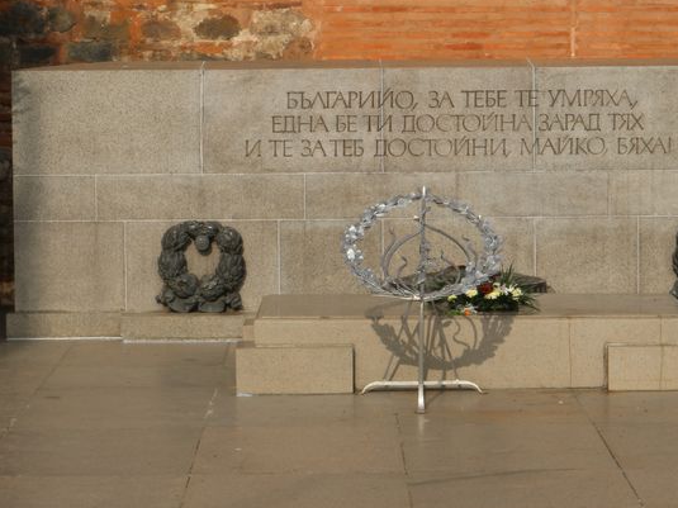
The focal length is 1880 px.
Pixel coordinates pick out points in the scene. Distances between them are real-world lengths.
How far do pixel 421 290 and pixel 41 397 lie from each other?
2.53 meters

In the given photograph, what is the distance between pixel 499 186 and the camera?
46.5 ft

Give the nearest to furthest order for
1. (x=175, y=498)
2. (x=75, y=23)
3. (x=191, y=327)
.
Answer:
(x=175, y=498) → (x=191, y=327) → (x=75, y=23)

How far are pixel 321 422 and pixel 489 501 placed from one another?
2.11 meters

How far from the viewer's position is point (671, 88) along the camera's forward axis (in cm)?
1416

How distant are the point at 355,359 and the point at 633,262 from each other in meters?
3.18

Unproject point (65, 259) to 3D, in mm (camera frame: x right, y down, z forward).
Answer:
(-2060, 38, 14341)

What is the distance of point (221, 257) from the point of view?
14194 millimetres

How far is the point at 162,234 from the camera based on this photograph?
1427 centimetres

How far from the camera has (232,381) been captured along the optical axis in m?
12.3

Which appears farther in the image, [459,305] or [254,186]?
[254,186]

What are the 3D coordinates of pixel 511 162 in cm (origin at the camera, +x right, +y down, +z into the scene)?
(130, -69, 1418)

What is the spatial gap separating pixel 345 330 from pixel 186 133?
9.82ft

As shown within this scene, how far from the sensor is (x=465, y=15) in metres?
16.2

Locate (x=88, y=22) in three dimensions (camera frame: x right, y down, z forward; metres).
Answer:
(-2.16, -2.00, 16.42)

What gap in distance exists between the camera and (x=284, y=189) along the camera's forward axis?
46.7 ft

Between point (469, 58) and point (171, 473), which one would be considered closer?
point (171, 473)

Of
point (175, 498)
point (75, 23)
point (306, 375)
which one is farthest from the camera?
point (75, 23)

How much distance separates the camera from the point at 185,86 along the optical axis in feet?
46.8

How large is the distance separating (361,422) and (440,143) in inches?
151

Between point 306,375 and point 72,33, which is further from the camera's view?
point 72,33

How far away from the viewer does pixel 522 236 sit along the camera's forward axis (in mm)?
14130

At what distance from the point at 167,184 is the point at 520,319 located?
139 inches
